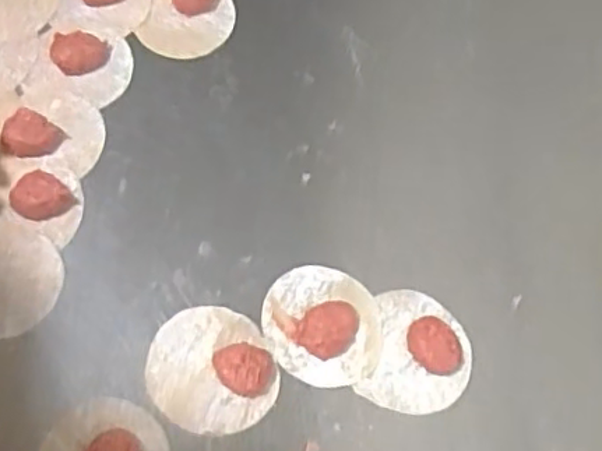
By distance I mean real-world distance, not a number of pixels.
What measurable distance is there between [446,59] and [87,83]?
296 millimetres

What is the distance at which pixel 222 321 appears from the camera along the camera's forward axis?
53.9 cm

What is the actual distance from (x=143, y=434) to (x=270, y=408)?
84 mm

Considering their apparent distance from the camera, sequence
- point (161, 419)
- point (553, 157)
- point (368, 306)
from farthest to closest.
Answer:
point (553, 157) → point (368, 306) → point (161, 419)

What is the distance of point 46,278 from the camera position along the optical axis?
1.739 ft

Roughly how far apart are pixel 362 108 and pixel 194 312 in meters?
0.220

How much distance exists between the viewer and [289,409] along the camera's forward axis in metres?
0.527

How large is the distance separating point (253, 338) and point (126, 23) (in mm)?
280

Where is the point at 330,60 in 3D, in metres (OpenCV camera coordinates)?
(0.024, -0.136, 0.644)

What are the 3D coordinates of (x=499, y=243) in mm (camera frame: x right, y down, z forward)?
(145, 13, 594)

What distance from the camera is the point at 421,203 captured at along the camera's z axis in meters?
0.601

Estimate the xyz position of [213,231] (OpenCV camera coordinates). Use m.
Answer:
(-0.064, 0.004, 0.570)

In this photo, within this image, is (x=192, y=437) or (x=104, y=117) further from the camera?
(x=104, y=117)

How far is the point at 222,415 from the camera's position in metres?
0.516

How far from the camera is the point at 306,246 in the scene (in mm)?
572

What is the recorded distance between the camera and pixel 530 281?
0.585 meters

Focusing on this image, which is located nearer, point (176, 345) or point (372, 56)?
point (176, 345)

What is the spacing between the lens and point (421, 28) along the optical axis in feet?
2.216

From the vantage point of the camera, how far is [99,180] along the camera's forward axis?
567 mm

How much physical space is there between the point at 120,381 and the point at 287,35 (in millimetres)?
311

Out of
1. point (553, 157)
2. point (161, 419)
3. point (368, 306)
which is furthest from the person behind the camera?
point (553, 157)

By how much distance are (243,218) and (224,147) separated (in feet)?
0.210
